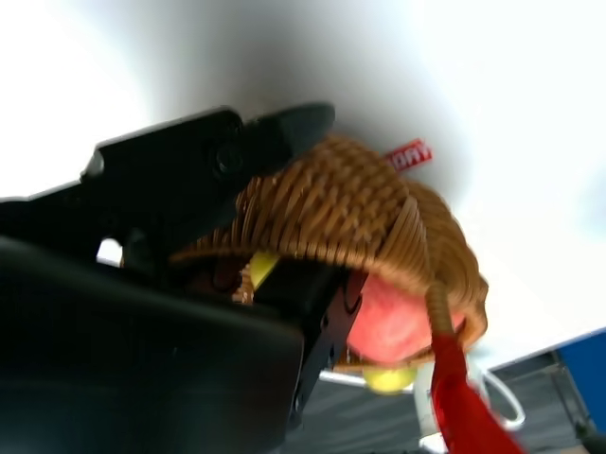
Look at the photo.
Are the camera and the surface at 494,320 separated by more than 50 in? No
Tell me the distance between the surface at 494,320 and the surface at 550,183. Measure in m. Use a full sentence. The direct distance between the surface at 494,320 and the surface at 550,183 works out to 0.264 m.
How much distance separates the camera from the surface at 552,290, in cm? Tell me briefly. The surface at 552,290 is at a depth of 42.3 cm.
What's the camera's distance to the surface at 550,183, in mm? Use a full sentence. From where the picture was taken, the surface at 550,183 is about 276 mm away.
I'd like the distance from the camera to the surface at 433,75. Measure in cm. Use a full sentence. In camera coordinates, the surface at 433,75 has a depth of 20.1 cm.
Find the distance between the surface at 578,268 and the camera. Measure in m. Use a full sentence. The estimated depth of the surface at 578,268 from the camera is 0.382 m.
